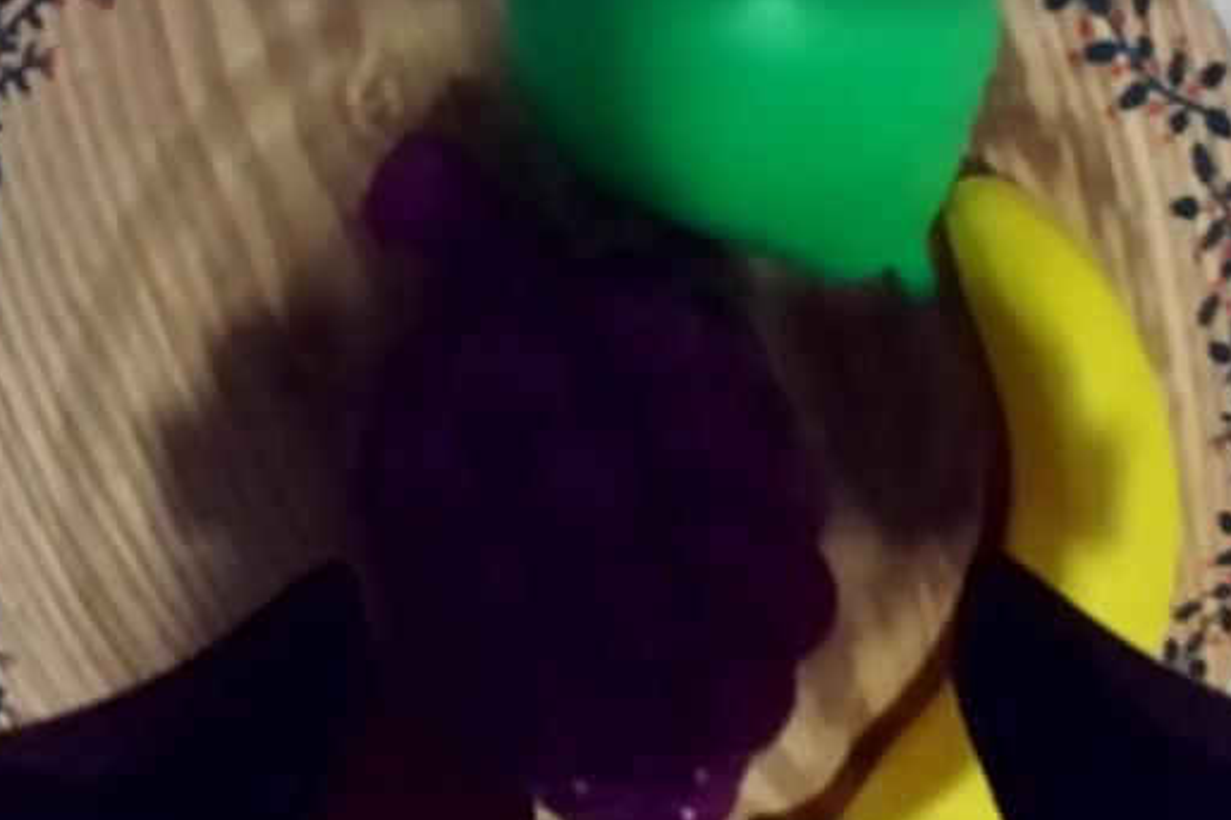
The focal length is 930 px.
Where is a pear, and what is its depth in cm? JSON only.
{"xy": [754, 80], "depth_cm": 9.9}
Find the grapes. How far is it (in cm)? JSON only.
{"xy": [584, 508], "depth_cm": 11.5}
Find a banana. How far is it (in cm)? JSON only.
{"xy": [1079, 436], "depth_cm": 14.4}
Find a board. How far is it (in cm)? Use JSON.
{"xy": [132, 292], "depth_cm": 13.5}
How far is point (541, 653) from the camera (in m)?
0.118
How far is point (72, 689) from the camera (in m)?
0.145
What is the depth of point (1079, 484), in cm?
14.5
